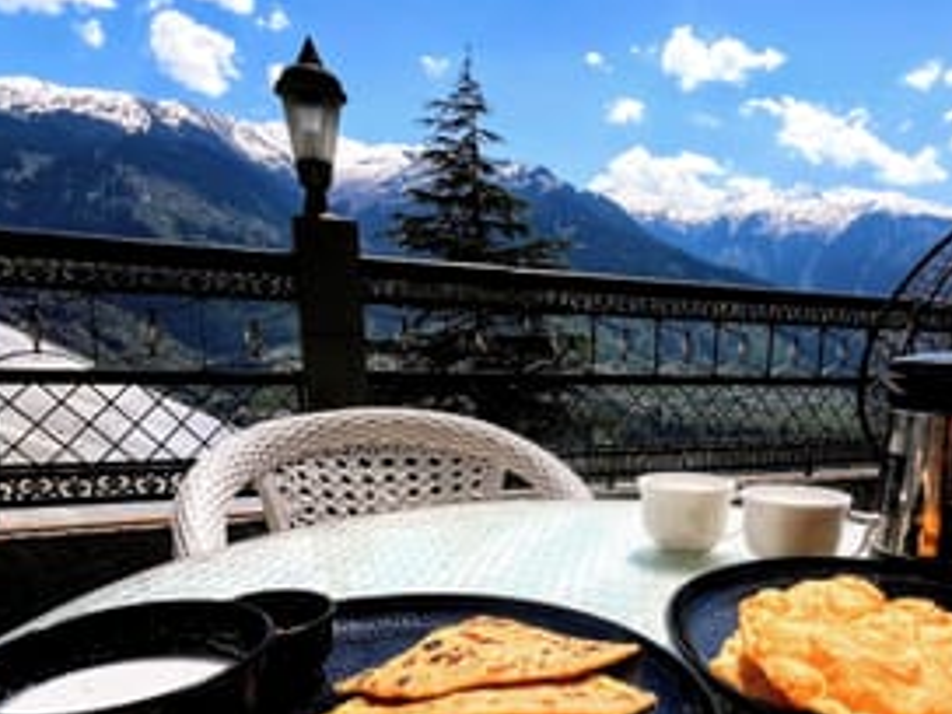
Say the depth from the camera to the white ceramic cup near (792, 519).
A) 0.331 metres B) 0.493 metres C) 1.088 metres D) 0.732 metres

D

